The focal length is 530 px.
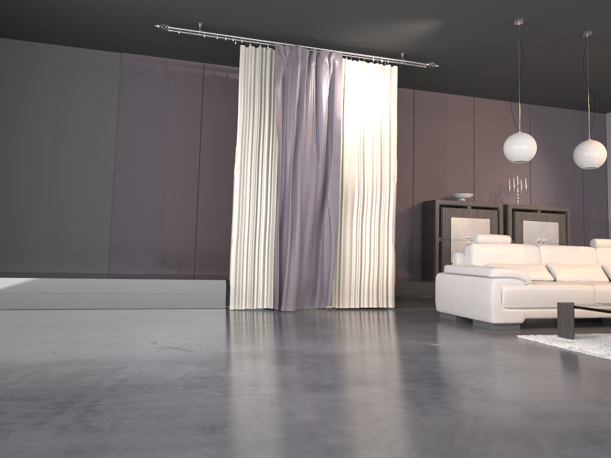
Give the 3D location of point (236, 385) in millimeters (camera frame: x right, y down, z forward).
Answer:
(-320, 847, 2451)

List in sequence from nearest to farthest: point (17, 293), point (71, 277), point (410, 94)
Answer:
point (17, 293)
point (71, 277)
point (410, 94)

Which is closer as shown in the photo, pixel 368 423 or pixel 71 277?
pixel 368 423

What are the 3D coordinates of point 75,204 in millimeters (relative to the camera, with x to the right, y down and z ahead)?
(-2711, 23, 6229)

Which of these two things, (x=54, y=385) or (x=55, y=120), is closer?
(x=54, y=385)

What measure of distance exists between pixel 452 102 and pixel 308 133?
3.09 meters

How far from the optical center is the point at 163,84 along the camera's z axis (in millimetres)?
6615

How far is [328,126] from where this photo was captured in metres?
5.88

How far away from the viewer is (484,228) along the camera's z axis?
7.32 meters

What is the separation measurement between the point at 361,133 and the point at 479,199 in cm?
271

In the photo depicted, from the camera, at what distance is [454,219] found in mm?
7190

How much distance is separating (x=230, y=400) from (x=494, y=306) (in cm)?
300

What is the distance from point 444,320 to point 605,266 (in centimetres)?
198

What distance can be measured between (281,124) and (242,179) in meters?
0.73

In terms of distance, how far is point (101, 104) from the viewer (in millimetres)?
6403

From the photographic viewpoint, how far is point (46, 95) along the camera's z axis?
6231 mm

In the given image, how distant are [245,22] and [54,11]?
194cm

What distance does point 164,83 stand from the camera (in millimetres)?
6617

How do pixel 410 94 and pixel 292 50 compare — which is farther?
pixel 410 94

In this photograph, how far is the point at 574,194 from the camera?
8.32 meters

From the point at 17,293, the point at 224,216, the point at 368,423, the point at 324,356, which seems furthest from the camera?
the point at 224,216

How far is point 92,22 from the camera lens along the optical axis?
18.5 feet

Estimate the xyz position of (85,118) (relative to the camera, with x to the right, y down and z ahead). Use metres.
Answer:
(-2.64, -1.01, 6.34)
